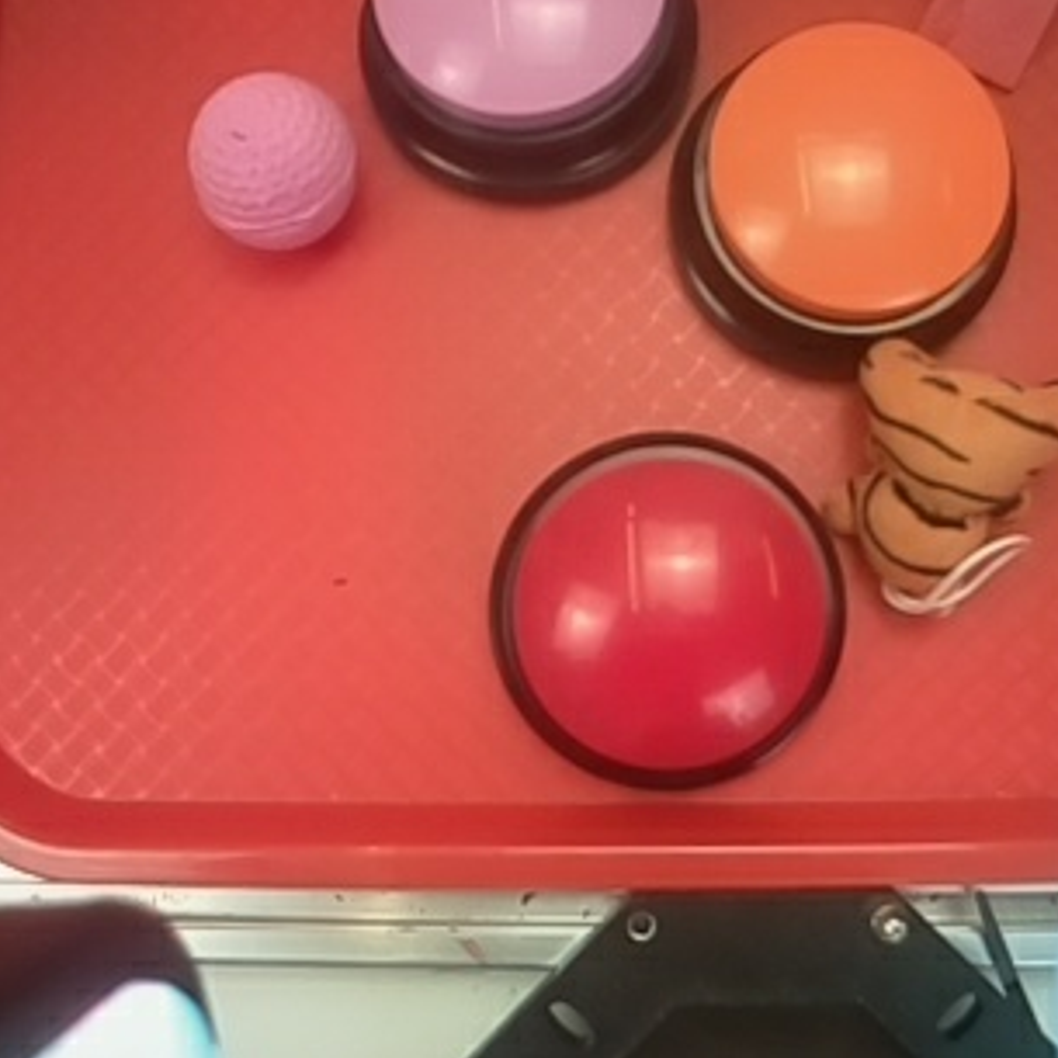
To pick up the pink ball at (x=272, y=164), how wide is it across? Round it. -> 0.04 m
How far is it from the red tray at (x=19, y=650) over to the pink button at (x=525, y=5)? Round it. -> 0.20 m
